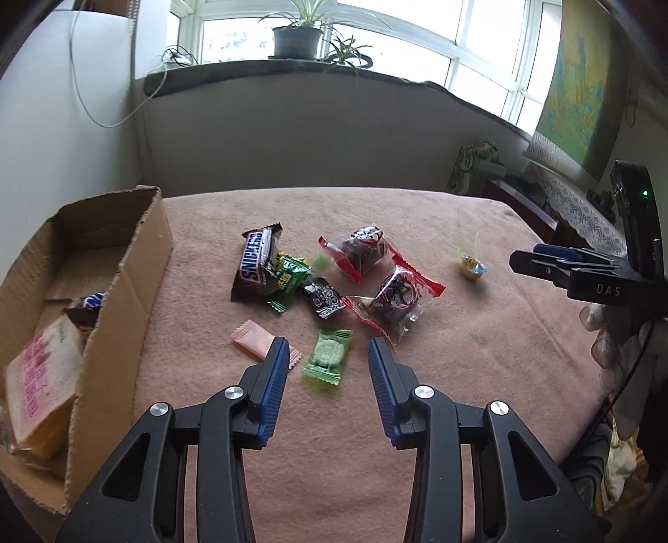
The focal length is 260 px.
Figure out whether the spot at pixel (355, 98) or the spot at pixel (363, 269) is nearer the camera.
spot at pixel (363, 269)

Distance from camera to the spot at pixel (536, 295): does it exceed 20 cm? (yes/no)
yes

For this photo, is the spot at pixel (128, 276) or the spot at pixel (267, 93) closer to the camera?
spot at pixel (128, 276)

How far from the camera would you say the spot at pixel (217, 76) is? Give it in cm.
46.4

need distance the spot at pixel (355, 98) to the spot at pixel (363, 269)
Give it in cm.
64.6

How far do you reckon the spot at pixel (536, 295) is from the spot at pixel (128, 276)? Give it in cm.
41.7

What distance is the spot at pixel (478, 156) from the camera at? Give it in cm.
75.4

